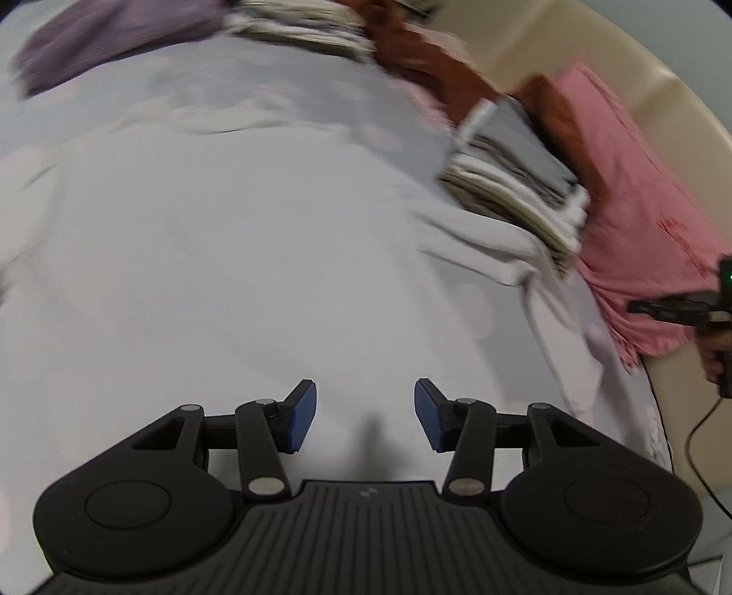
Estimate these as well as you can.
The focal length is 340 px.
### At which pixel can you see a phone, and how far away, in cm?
no phone in this image

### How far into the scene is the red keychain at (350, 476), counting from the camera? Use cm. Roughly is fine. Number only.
not in the image

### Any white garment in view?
yes

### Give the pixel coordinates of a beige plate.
not in this picture

